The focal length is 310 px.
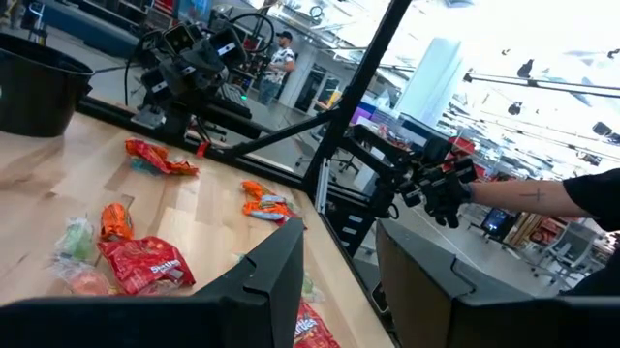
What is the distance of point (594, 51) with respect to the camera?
13.071 ft

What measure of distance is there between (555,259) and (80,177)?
570.6 centimetres

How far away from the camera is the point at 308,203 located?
0.774 meters

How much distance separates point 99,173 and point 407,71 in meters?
4.620

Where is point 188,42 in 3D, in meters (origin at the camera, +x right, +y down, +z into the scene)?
(-0.224, -0.244, 0.561)

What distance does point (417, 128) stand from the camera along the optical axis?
2.550 m

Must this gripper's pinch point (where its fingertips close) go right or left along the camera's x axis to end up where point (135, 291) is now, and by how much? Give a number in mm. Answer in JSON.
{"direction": "left", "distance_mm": 172}

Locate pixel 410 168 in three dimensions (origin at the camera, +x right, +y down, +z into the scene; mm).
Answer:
(276, -24, 888)

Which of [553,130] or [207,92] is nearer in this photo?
[207,92]

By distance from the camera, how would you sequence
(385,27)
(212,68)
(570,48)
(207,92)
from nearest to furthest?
(212,68), (207,92), (385,27), (570,48)

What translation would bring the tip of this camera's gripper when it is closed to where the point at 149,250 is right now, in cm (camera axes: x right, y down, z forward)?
(-18.6, 6.1, 22.7)

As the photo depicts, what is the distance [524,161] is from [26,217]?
541.4 centimetres

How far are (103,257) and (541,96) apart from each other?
5370 millimetres

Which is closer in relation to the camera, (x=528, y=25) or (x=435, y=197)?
(x=435, y=197)

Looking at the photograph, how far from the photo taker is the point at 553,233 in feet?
14.811

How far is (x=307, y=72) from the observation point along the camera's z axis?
497.6 centimetres

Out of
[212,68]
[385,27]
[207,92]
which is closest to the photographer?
[212,68]

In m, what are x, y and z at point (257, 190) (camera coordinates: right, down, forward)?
(-0.115, 0.029, 0.650)

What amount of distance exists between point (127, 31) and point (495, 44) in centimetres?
501.5

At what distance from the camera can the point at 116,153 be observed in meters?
0.550

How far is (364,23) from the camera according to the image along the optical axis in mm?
5009

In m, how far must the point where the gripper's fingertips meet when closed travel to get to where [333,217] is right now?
0.789

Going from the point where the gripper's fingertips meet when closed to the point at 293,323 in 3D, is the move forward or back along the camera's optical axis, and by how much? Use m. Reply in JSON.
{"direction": "back", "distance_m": 0.026}

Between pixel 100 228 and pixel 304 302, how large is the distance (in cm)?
25.9

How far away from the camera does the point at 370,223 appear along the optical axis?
3.058 ft

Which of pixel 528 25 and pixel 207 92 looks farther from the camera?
pixel 528 25

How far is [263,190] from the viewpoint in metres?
0.661
